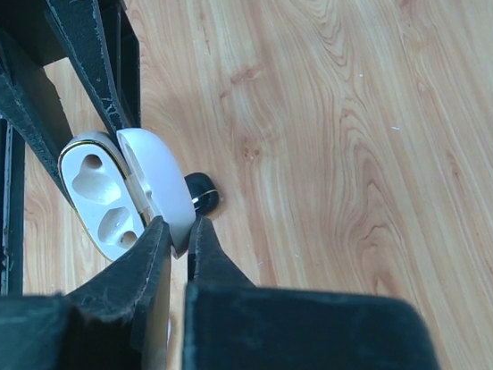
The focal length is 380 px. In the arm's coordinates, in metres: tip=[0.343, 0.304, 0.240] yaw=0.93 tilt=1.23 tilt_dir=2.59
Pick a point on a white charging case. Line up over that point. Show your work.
White charging case: at (125, 186)
Spot straight below the gripper: (176, 228)
Gap right in the image ≈ -0.014 m
Gap up in the image ≈ 0.013 m
Image right, in the arm's axes = (cos(yaw), sin(yaw)) = (cos(0.93), sin(0.93)) = (0.598, 0.802)
Image up, in the arm's axes = (-sin(yaw), cos(yaw)) = (-0.802, 0.598)
Move = gap right × image right + gap up × image up = -0.014 × (0.598, 0.802) + 0.013 × (-0.802, 0.598) = (-0.019, -0.003) m
New position = tip + move = (0.343, 0.304) + (-0.019, -0.003) = (0.324, 0.301) m
Distance to move = √((-0.019)² + (-0.003)²) = 0.019 m
Lined up before moving (within 0.02 m)? 0.019 < 0.02, so yes
